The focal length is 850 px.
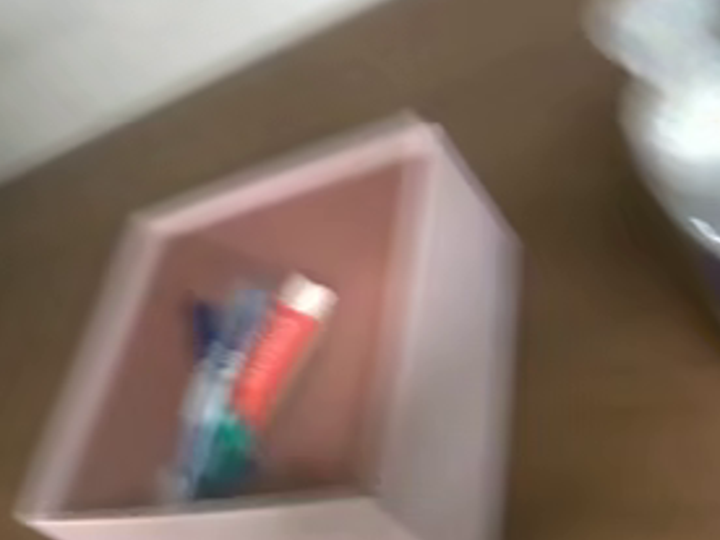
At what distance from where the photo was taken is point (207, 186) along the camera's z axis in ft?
2.222

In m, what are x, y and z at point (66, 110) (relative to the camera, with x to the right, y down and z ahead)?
(-0.314, -0.171, 0.875)

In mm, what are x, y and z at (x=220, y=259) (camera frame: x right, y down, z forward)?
(-87, -7, 520)

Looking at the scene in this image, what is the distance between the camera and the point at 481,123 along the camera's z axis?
533 millimetres

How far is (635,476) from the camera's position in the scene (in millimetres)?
346

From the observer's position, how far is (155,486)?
45.1 centimetres

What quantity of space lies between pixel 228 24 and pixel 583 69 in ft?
1.203

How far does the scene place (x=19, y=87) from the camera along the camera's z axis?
33.72 inches

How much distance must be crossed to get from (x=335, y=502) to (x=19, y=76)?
2.314 ft

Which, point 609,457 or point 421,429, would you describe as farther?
point 609,457

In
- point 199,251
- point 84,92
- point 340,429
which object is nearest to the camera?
point 340,429

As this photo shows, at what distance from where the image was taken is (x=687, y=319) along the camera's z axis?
37.6 centimetres

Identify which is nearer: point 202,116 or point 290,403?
point 290,403

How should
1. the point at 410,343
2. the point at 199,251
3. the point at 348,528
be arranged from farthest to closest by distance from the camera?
the point at 199,251 > the point at 410,343 > the point at 348,528

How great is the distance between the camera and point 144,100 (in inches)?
33.32

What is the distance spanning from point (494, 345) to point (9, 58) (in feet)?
2.123

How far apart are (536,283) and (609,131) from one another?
0.328 ft

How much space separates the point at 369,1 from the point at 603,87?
0.942ft

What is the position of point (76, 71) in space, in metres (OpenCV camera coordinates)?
(-0.287, -0.201, 0.829)

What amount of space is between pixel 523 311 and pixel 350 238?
0.109 meters

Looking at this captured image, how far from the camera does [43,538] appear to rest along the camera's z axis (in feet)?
1.698

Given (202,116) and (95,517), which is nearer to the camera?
(95,517)

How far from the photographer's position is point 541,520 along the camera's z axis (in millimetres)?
355
